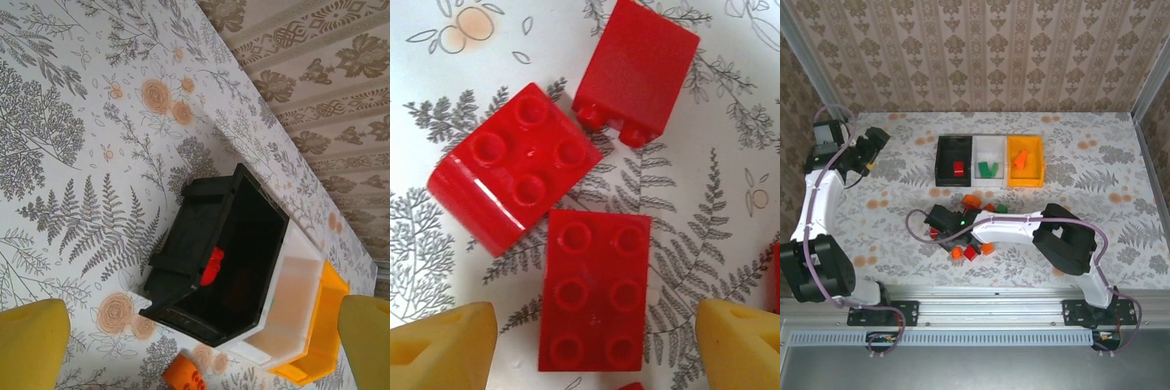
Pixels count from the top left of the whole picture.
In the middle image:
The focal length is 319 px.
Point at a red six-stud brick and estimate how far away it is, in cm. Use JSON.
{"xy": [592, 290], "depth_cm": 9.4}
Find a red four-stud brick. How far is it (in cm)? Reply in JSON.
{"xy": [516, 167], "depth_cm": 9.2}
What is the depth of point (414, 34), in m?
0.11
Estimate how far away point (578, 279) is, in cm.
9.3
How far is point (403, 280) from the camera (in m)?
0.10
